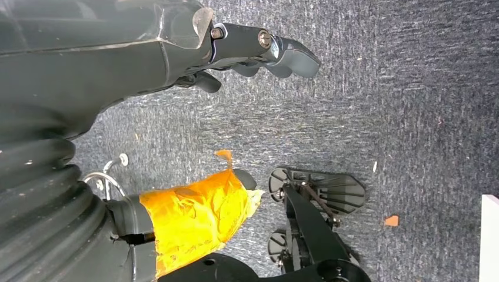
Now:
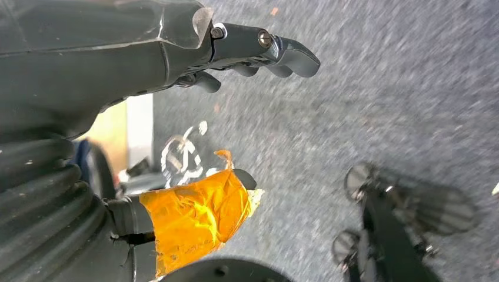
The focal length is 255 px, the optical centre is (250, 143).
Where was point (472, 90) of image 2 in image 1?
[346, 98]
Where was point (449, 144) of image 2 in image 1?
[339, 140]
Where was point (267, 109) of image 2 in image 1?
[190, 131]
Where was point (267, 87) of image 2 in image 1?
[187, 111]
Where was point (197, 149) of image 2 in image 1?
[120, 181]
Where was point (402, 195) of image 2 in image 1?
[314, 188]
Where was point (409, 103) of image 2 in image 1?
[306, 112]
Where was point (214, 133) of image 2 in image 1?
[138, 162]
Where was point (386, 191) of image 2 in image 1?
[302, 186]
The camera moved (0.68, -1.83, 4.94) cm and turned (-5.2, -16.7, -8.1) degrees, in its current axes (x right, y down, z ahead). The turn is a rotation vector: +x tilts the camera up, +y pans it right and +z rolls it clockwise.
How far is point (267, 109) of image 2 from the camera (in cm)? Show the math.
In image 1: (190, 131)
Lens distortion: small
Corrected for the turn = (190, 131) rotated by (5.2, 16.7, 8.1) degrees = (269, 105)
Disparity in y = 105 − 109 = -4 px, too small to triangulate
Depth by eye ≈ 78.9 cm
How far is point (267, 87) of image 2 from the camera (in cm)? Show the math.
In image 1: (187, 111)
Lens distortion: small
Corrected for the turn = (187, 111) rotated by (5.2, 16.7, 8.1) degrees = (269, 85)
Disparity in x = 269 − 267 = 2 px, too small to triangulate
Depth by eye ≈ 77.9 cm
